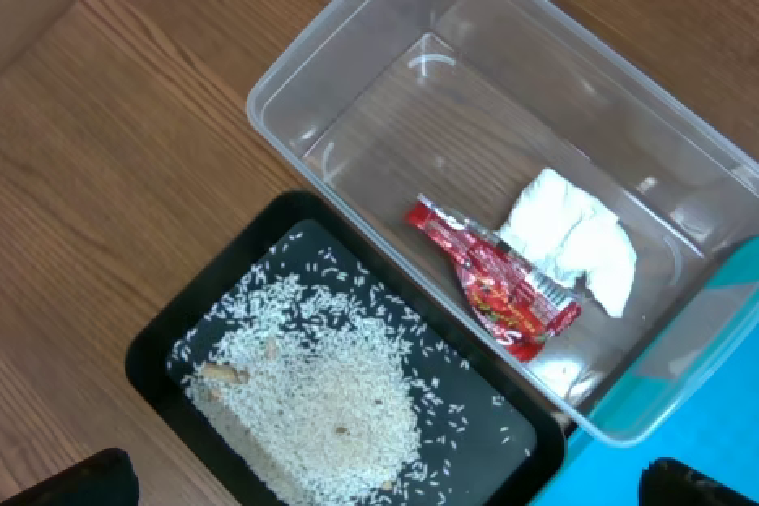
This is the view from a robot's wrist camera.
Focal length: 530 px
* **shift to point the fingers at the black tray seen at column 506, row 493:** Right 8 centimeters and down 22 centimeters.
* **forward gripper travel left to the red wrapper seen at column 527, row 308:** 25 centimeters.
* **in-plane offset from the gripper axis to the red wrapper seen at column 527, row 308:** Right 9 centimeters and down 10 centimeters.
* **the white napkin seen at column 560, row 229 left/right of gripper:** Right.
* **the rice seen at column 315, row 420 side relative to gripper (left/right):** Left.
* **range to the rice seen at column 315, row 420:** 40 centimeters.
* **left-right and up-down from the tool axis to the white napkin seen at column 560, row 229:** Right 12 centimeters and down 5 centimeters.
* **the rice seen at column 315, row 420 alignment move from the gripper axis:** Left 6 centimeters and down 19 centimeters.
